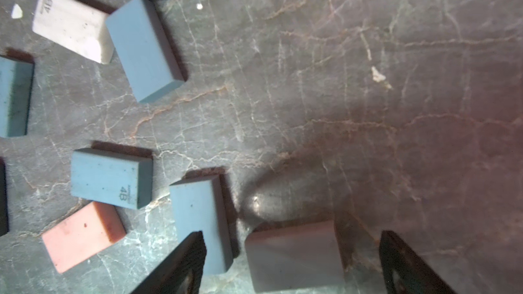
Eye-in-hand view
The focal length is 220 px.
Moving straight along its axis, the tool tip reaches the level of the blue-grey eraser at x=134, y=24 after 2.2 inches.
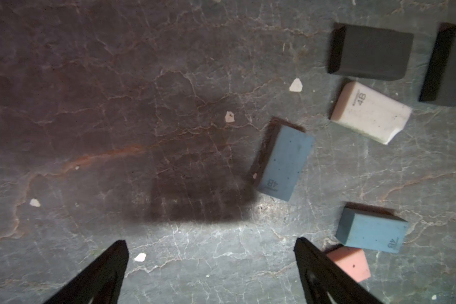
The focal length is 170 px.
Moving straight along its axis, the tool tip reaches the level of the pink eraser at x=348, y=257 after 0.7 inches.
